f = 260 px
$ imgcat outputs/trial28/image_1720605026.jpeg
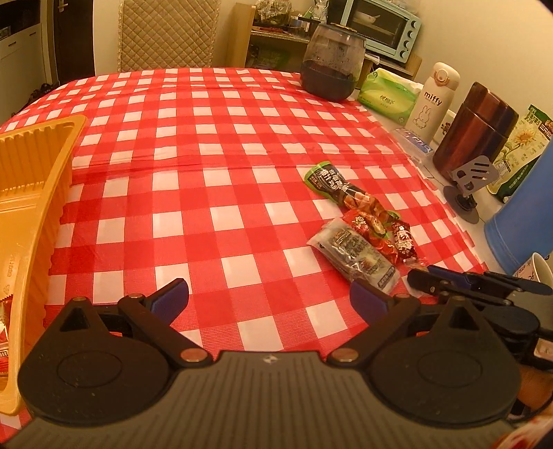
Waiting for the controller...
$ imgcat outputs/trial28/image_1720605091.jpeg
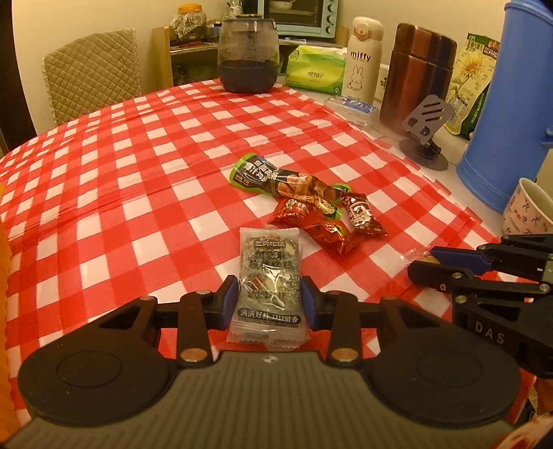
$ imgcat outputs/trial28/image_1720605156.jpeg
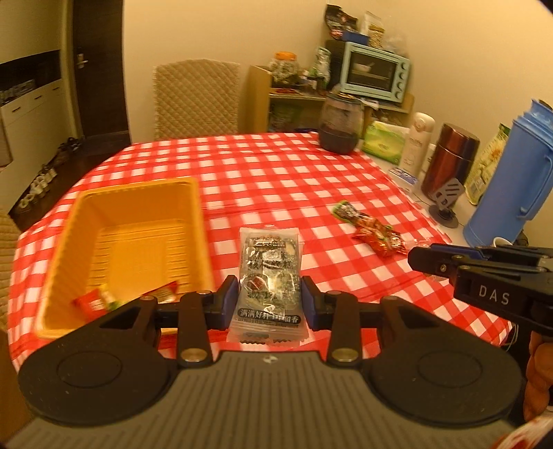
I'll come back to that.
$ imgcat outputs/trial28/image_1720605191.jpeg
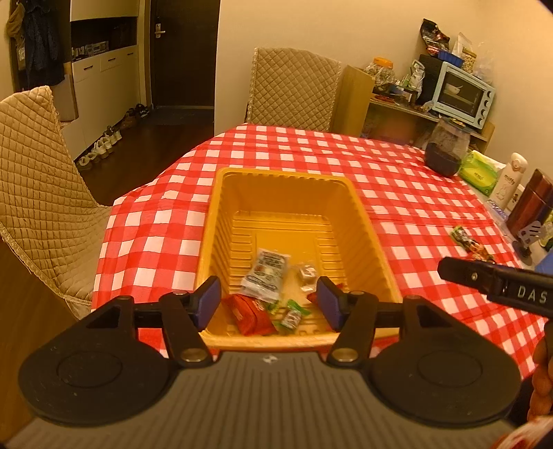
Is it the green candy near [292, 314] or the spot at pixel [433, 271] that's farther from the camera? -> spot at pixel [433, 271]
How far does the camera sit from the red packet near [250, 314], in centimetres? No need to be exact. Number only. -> 26
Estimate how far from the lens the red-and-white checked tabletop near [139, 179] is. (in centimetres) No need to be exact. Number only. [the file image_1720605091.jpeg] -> 26
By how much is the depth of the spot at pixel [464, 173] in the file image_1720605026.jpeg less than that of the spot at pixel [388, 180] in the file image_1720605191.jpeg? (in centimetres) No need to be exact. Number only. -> 23
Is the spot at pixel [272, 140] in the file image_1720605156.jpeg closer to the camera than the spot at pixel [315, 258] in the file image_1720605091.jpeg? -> No
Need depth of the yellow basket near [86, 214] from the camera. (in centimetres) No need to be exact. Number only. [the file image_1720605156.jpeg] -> 35
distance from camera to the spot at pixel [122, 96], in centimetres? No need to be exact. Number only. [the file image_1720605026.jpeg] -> 37
